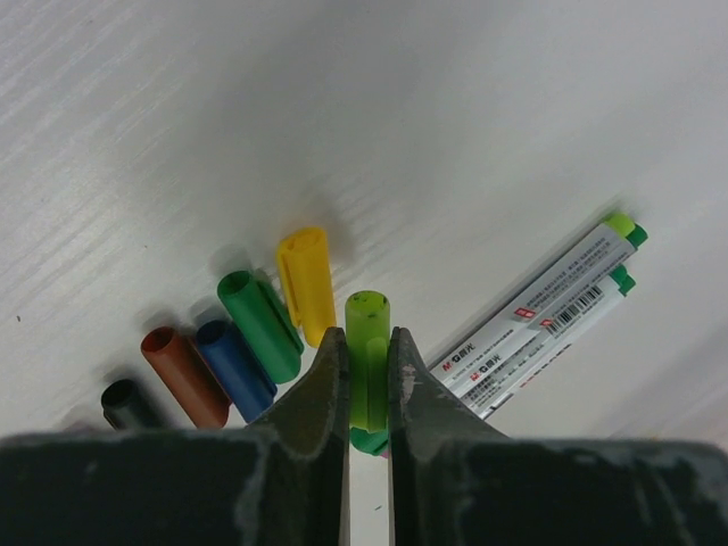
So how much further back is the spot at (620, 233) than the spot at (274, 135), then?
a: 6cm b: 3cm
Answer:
a
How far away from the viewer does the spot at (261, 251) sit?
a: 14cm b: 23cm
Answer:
a
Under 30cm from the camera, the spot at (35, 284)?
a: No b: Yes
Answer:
b
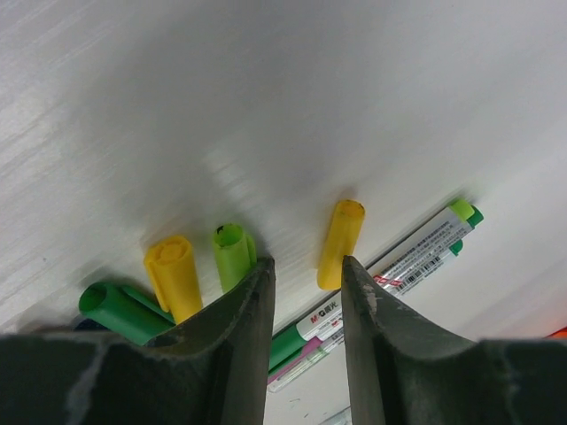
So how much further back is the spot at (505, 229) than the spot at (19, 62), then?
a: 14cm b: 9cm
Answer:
a
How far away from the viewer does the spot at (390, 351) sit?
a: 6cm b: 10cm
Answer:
a
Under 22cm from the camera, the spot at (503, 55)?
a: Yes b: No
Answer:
a
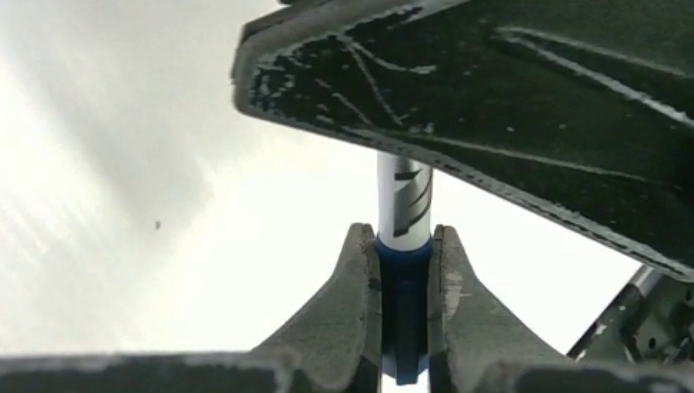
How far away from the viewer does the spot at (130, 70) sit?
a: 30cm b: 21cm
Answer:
b
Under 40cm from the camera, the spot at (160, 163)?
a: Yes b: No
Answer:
a
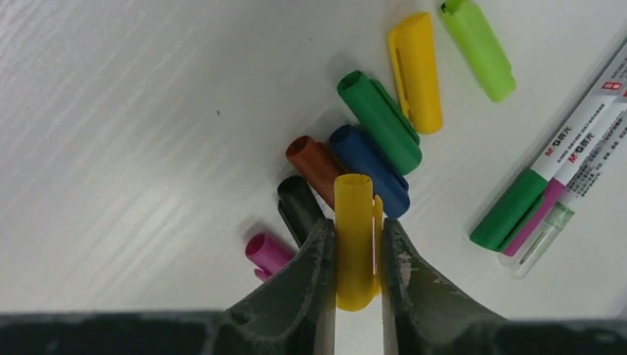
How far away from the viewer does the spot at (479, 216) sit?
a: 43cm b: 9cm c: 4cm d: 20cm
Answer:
d
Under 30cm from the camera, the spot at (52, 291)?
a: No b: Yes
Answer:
b
